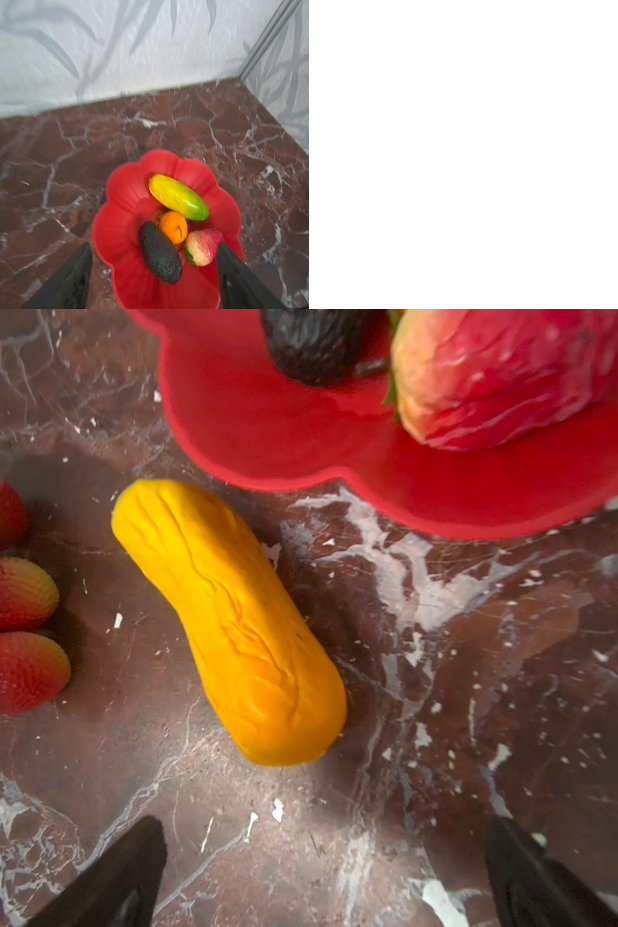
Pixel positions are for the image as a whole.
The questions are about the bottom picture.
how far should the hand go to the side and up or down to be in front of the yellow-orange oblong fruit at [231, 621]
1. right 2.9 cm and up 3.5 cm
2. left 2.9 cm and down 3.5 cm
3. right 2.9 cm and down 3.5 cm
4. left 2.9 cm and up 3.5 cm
4
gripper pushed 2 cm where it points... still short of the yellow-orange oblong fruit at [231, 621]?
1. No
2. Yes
2
